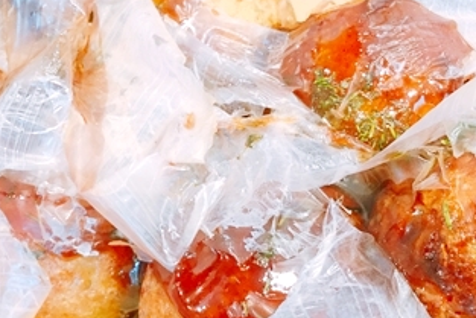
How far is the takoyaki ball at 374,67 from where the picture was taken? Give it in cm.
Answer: 21.3 cm
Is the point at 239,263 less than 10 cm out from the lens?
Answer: nope
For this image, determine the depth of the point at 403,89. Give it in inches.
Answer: 8.3 in
